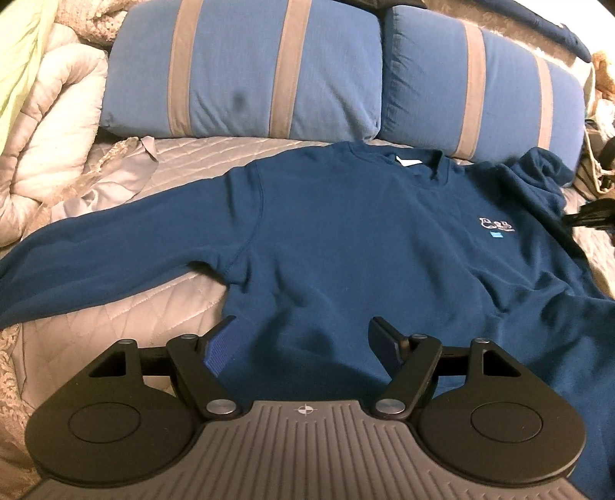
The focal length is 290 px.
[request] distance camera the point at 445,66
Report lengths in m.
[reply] The camera is 0.428 m from the point at 445,66.
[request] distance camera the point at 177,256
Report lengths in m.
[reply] The camera is 0.249 m from the point at 177,256.
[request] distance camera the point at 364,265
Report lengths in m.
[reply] The camera is 0.273 m from the point at 364,265.
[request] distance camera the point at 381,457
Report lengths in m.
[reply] The camera is 0.044 m from the point at 381,457.
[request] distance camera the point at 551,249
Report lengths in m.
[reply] The camera is 0.302 m from the point at 551,249.
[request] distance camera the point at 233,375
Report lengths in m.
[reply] The camera is 0.183 m from the point at 233,375.
